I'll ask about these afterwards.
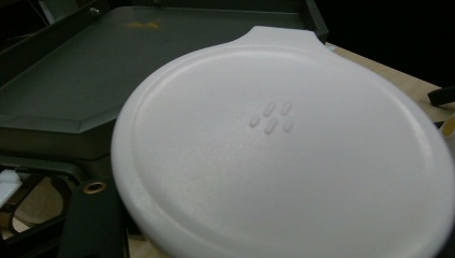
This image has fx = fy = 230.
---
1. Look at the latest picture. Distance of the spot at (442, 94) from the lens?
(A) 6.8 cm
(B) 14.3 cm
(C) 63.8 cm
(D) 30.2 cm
D
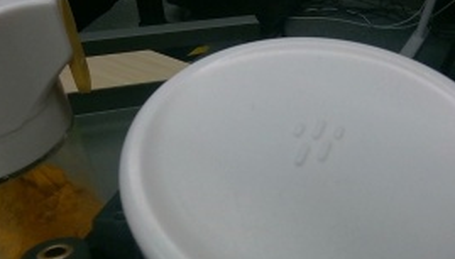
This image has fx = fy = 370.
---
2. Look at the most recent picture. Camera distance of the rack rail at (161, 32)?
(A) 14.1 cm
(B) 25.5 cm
B
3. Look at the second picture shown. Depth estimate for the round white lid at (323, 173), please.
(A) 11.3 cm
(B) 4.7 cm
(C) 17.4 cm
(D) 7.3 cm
D
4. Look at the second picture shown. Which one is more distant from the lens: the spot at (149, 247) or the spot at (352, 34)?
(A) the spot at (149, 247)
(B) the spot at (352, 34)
B
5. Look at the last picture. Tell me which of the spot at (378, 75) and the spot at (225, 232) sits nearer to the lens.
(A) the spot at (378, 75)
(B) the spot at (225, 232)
B
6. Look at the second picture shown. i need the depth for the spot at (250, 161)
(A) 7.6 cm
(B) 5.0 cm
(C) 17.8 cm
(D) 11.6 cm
A
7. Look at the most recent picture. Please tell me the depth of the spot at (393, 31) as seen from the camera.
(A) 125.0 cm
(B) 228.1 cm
B
